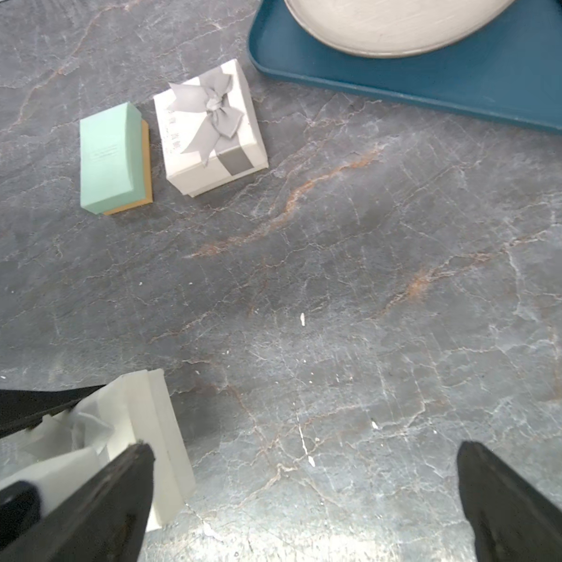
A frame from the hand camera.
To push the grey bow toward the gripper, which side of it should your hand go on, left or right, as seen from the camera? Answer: left
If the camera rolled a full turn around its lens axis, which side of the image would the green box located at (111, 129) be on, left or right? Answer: left
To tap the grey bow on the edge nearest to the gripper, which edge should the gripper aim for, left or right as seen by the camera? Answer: right
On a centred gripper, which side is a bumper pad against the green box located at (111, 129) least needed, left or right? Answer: right
